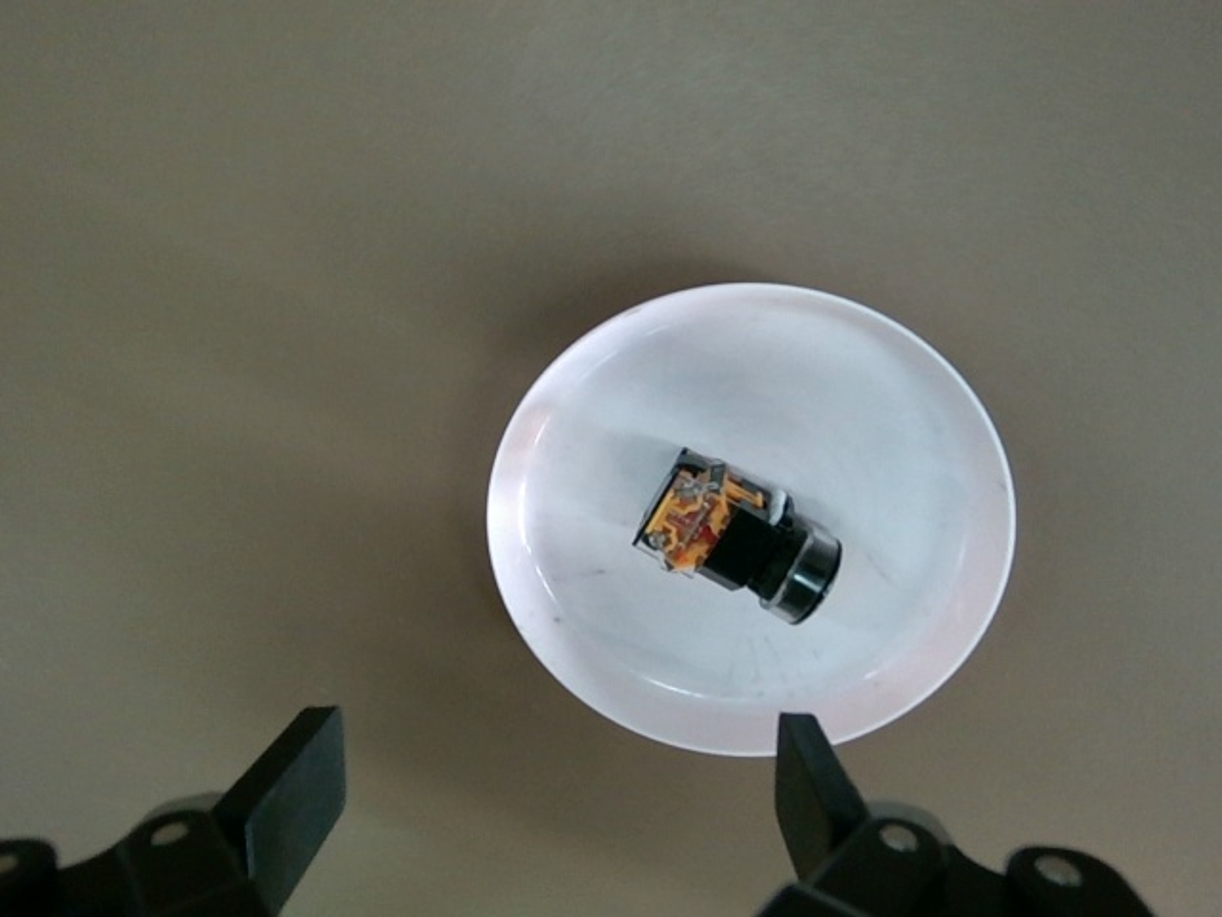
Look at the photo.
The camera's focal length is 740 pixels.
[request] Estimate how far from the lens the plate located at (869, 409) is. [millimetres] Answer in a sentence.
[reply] Along the camera's viewing axis, the plate located at (869, 409) is 256 millimetres out.
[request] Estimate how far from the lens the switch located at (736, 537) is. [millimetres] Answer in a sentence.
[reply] Along the camera's viewing axis, the switch located at (736, 537) is 251 millimetres out.
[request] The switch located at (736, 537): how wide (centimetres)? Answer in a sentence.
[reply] The breadth of the switch located at (736, 537) is about 4 centimetres.
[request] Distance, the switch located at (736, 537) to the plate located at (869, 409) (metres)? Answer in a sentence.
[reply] The distance of the switch located at (736, 537) from the plate located at (869, 409) is about 0.06 metres.
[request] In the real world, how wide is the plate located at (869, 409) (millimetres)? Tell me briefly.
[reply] Measured across, the plate located at (869, 409) comes to 186 millimetres.
